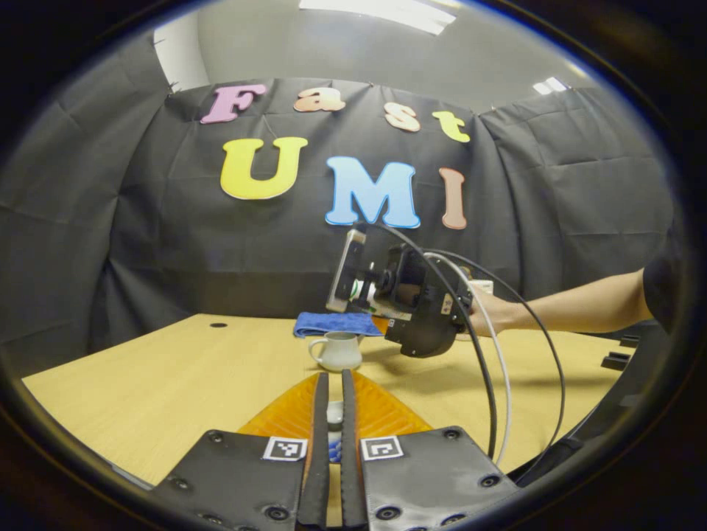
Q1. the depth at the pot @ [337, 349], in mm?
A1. Approx. 391 millimeters

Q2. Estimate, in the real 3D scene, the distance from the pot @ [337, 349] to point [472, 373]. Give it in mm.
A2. Approx. 261 millimeters

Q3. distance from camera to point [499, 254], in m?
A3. Approx. 0.915 meters

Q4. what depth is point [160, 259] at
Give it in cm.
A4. Approx. 66.9 centimeters

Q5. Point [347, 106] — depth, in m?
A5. Approx. 0.891 meters

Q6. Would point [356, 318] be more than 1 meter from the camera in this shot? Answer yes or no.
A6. No

